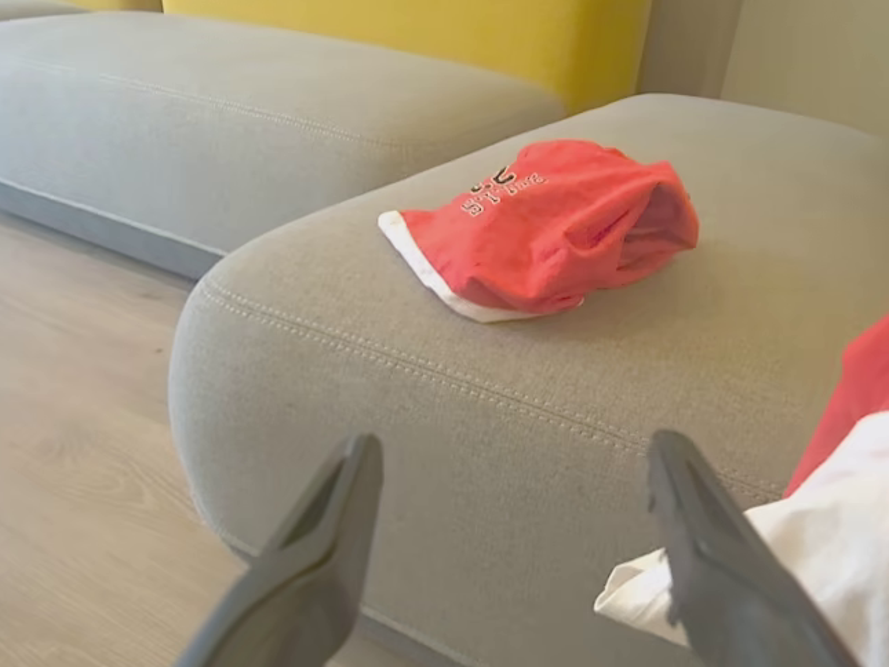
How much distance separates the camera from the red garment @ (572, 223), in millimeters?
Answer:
Approx. 403 mm.
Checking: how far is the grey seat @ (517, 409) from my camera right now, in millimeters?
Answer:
Approx. 403 mm.
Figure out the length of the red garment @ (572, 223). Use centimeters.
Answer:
Approx. 17.0 cm.
